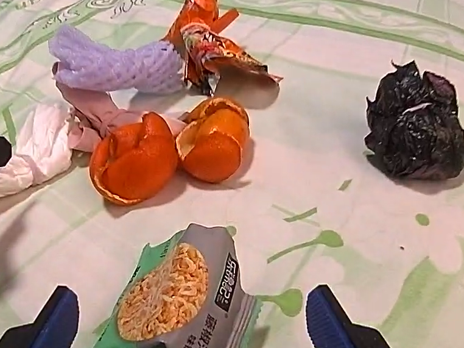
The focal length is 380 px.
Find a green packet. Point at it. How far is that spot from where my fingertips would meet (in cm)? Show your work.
Where the fingertips would meet: at (195, 294), depth ≈ 12.9 cm
Green packet: at (186, 305), depth ≈ 13.7 cm
Ahead = object depth - fingertip depth = 13.7 - 12.9 = 0.8 cm
Right of the fingertips ≈ -0.4 cm
Down from the fingertips ≈ 0.7 cm
Straight-line distance = sqrt(ahead^2 + right^2 + down^2) = sqrt(0.8^2 + (-0.4)^2 + 0.7^2) = 1.1 cm
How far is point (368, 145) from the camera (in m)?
0.225
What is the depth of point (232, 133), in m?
0.237
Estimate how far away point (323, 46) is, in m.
0.352
